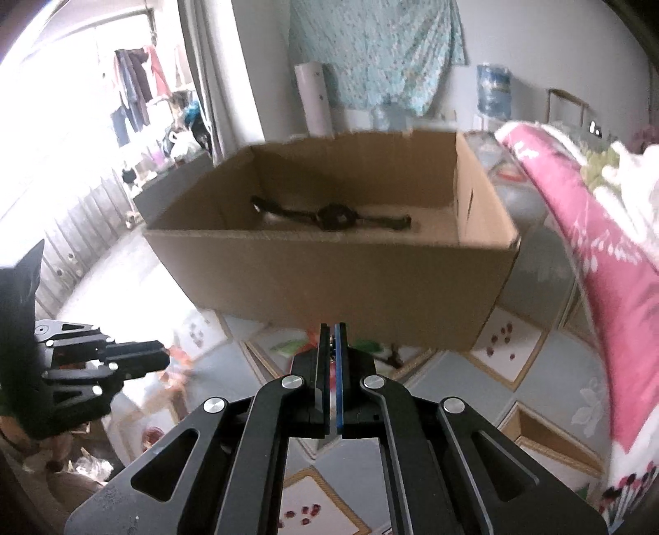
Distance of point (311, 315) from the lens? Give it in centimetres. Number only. 19.4
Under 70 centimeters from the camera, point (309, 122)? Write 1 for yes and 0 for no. 0
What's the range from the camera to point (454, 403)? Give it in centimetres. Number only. 6.5
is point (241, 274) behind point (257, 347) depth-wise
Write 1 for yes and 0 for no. 0
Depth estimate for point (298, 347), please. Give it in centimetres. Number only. 21.1
